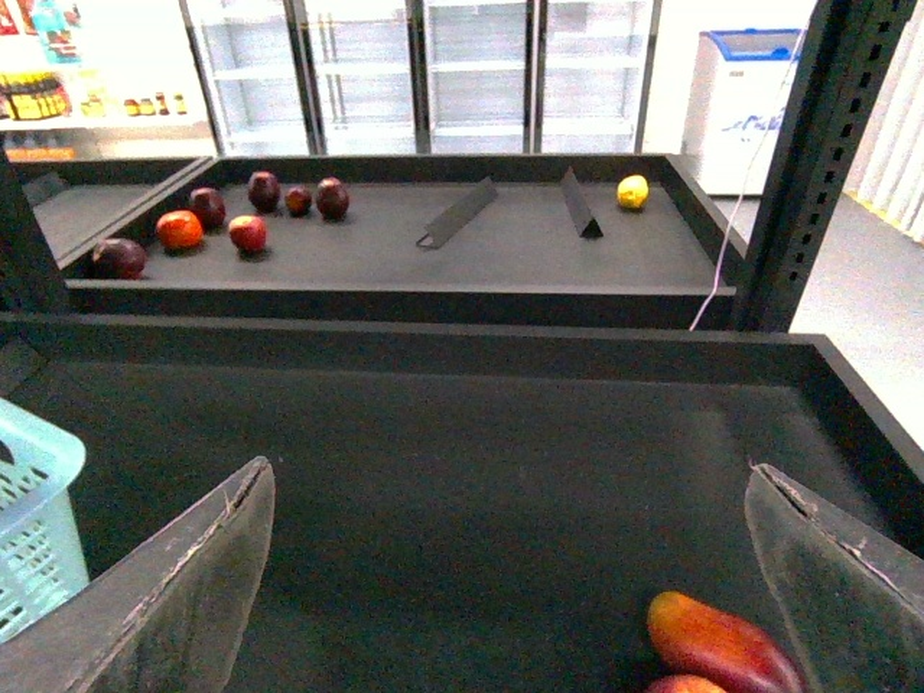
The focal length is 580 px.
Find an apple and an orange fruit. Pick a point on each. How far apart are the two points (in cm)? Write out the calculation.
Apple: pixel (247, 233), depth ≈ 113.9 cm
Orange fruit: pixel (179, 228), depth ≈ 116.4 cm
Difference across the image ≈ 14.9 cm
Depth difference = 116.4 − 113.9 = 2.5 cm
Distance = √(difference across the image² + depth difference²) = √(14.9² + 2.5²) = 15.1 cm
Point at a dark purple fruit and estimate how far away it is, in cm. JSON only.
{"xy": [119, 259], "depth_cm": 102.5}
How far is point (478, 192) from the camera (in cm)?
137.0
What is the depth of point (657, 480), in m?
0.64
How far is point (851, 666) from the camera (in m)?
0.08
